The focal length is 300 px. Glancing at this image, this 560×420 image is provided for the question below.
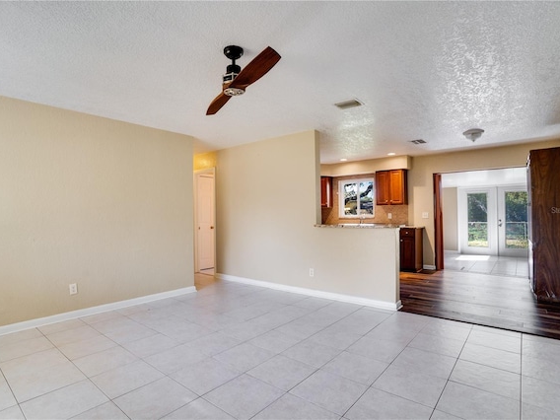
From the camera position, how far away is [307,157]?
4702mm

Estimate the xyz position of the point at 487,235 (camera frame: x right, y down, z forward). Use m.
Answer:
(6.37, 0.77, 9.55)

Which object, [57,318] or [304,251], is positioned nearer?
[57,318]

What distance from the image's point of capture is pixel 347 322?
348 centimetres

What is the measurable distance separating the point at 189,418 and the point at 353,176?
22.7ft

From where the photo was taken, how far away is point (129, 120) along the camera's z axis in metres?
4.06

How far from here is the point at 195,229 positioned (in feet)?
21.5

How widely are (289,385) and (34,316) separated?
3.02m

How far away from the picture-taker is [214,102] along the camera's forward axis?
263cm

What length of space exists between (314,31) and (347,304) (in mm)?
3397

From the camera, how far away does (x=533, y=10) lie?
195 centimetres

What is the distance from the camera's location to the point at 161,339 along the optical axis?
297 cm

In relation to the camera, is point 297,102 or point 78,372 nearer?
point 78,372

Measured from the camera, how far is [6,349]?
9.00 ft

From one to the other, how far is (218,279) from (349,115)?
3.79 meters

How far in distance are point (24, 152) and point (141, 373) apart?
276 cm

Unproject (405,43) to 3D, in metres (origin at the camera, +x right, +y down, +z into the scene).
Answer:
(0.94, -1.25, 2.31)

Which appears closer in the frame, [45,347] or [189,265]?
[45,347]

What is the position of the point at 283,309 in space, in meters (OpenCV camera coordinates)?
(0.04, 1.29, 3.97)

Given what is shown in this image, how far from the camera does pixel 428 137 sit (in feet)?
16.8

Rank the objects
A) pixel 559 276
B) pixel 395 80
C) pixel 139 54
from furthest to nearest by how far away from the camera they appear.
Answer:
pixel 559 276, pixel 395 80, pixel 139 54

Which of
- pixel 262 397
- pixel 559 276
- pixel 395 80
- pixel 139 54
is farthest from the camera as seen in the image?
pixel 559 276

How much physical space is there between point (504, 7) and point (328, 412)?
2.72 meters
